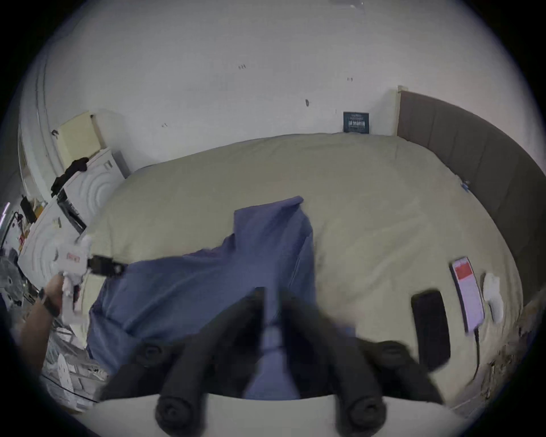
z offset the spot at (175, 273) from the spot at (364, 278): 1.6 inches.
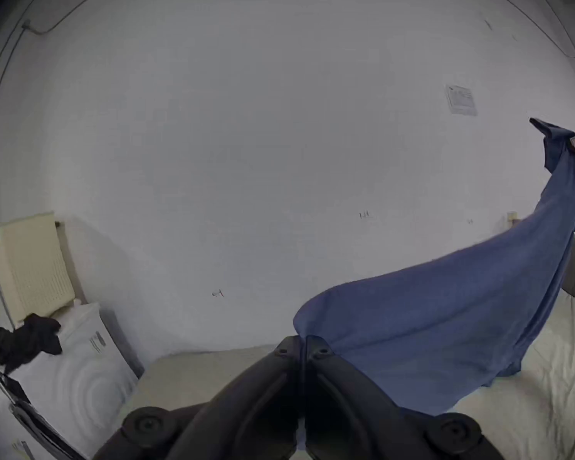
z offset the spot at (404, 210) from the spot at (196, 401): 10.6 inches.
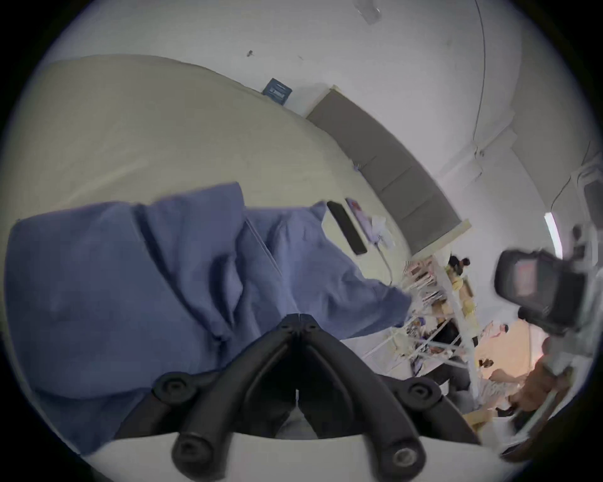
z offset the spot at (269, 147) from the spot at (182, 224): 9.3 inches.
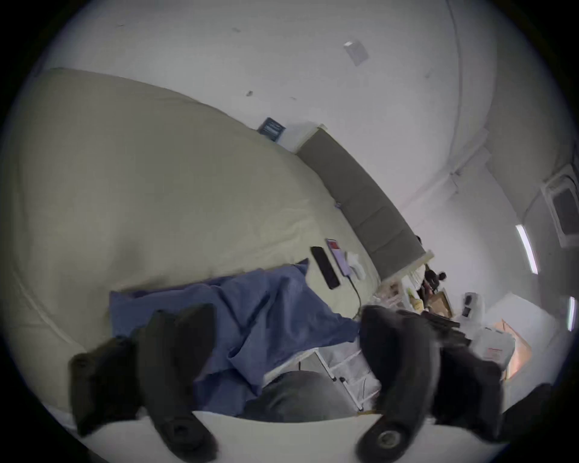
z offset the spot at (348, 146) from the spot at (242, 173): 40.9 inches.
